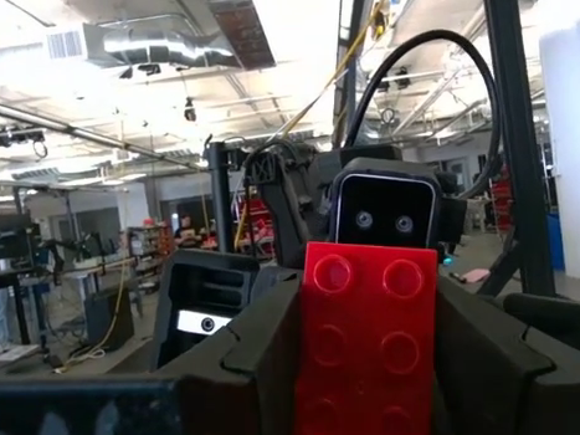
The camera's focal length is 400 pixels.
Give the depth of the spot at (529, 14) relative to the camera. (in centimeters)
338.0 cm
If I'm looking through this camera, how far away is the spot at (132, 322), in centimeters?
403.8 cm
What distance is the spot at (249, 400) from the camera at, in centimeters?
6.2 cm
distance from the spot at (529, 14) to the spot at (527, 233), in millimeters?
3831 mm
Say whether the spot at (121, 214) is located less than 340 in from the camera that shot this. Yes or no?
Yes
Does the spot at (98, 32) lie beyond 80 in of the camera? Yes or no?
Yes
